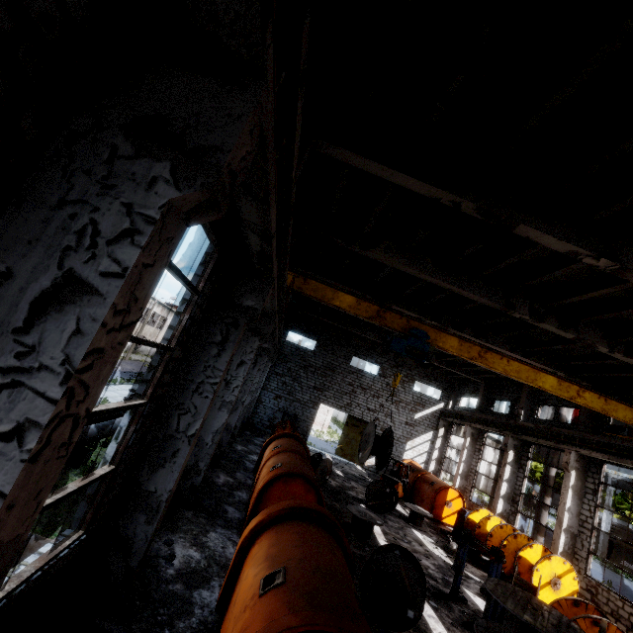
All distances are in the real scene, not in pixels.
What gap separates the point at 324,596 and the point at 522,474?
20694 mm

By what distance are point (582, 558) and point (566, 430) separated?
564cm

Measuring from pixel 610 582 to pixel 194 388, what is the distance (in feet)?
105

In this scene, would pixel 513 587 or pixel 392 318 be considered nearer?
pixel 513 587

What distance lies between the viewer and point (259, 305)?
659cm

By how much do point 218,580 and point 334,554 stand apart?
11.0 ft

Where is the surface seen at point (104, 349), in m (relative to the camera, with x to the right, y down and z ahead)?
(-1.30, 0.20, 1.94)

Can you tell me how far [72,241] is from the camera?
1878mm

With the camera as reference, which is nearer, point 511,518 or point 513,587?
point 513,587

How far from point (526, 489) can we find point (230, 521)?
2560 inches

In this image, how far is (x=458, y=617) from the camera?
9.47 metres

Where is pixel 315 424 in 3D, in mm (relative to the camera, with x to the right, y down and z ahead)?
(-216, 15762, 46062)

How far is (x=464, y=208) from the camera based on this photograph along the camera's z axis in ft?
26.0

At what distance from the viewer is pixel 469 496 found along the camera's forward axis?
2320 cm

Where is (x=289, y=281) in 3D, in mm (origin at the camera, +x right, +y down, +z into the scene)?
(-939, -1212, 10922)

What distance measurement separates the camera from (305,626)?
11.9 ft

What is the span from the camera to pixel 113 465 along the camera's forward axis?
503 cm

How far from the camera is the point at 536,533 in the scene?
1834cm

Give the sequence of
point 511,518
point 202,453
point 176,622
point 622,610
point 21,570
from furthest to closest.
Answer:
point 511,518, point 622,610, point 202,453, point 176,622, point 21,570

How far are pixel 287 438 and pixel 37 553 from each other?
11.4 m

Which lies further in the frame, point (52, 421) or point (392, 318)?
point (392, 318)

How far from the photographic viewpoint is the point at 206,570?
7211 millimetres

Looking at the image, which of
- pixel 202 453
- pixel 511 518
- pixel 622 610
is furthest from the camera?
pixel 511 518
